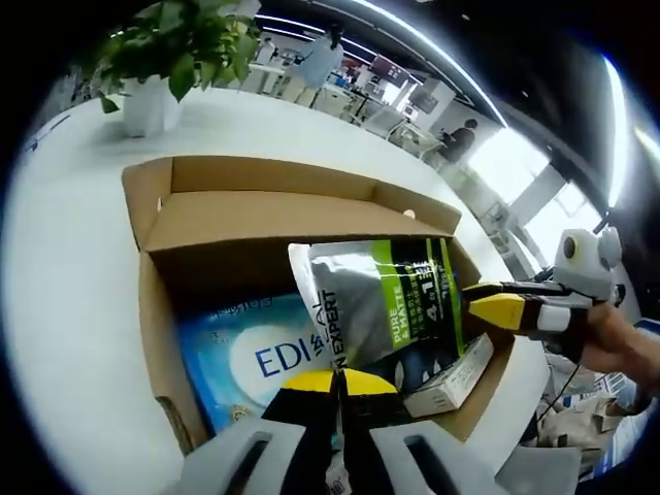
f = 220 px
From where the picture was taken, the box located at (259, 221) is about 0.128 metres away.
The blue pack located at (241, 356) appears at a camera distance of 0.116 metres.
In camera coordinates, the point at (329, 87) has a depth of 2.172 metres.
The picture puts the point at (453, 340) at a depth of 0.173 metres.
The segment joining the point at (329, 87) and the blue pack located at (241, 356) has a length of 3.224 metres.
A string stretched from the box located at (259, 221) to the point at (453, 340) would measure 0.188 metres.
The range from the camera to the point at (433, 368) is 0.155 metres.
